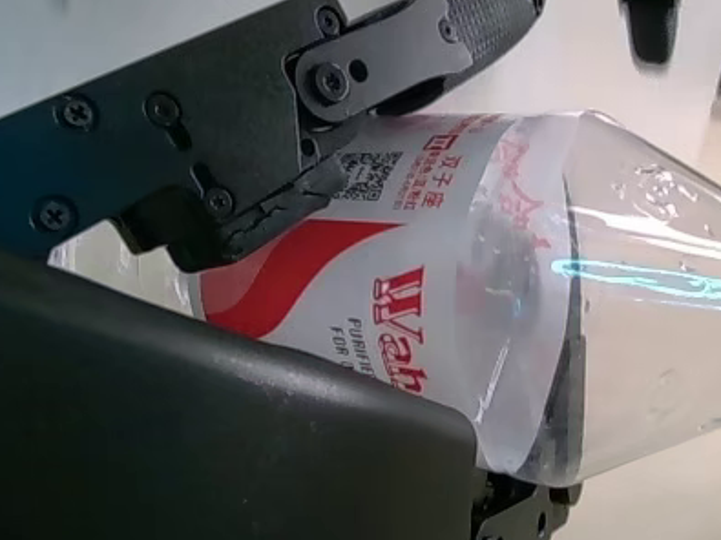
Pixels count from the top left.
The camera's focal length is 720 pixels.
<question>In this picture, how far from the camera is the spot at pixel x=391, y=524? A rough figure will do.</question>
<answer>8 cm</answer>
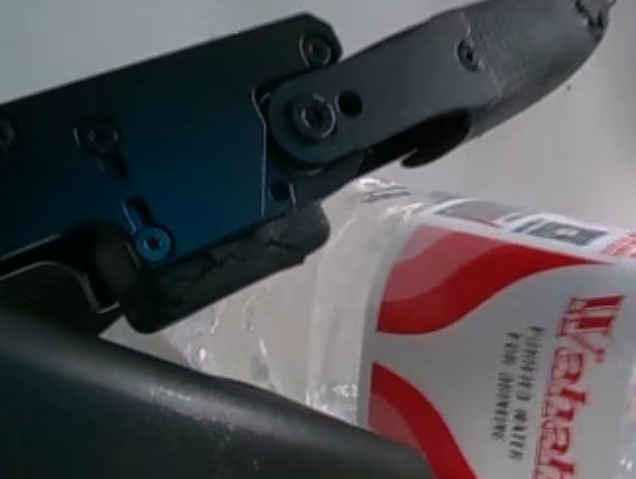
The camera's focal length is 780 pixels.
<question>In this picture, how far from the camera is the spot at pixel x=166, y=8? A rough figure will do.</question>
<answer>16 cm</answer>
